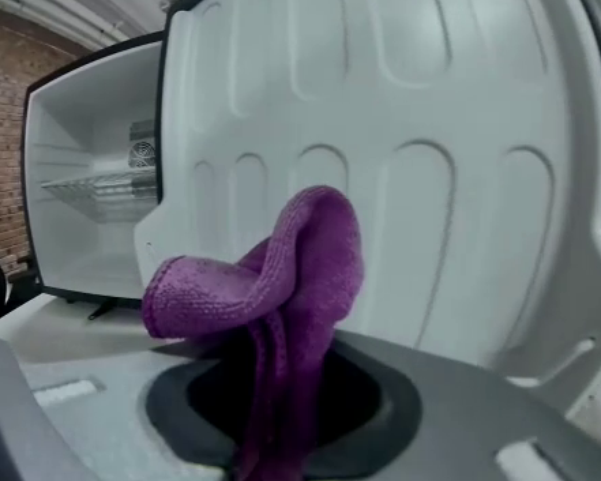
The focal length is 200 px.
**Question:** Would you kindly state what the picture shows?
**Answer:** The picture shows a purple cloth held up close to the camera, with a pale moulded panel and an open white compartment containing a wire shelf behind it.

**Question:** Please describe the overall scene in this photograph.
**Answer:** A purple cloth hangs in folds in the foreground, in front of a dark opening in a grey piece of equipment. Behind it is a large pale panel with rows of rounded, moulded indentations. To the left, an open white compartment with a wire shelf stands near a brick wall.

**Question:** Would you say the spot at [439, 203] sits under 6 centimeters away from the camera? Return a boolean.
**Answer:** False

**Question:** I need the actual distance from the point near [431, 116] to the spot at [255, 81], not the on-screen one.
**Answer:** 11.1 centimeters

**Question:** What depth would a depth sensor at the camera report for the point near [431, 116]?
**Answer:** 8.3 centimeters

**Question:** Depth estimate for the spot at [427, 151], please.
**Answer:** 8.9 centimeters

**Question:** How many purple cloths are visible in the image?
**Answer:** One purple cloth.

